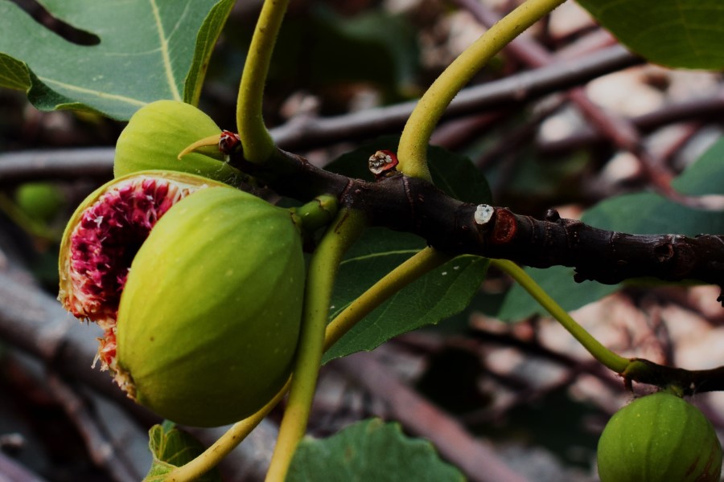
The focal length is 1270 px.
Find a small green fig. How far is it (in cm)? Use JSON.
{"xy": [188, 293], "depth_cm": 21.2}
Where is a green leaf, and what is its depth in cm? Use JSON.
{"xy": [397, 250], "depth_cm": 29.8}
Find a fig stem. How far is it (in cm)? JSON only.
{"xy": [564, 317], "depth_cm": 27.9}
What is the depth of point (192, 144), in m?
0.243
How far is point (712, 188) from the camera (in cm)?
38.5
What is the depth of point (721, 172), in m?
0.385
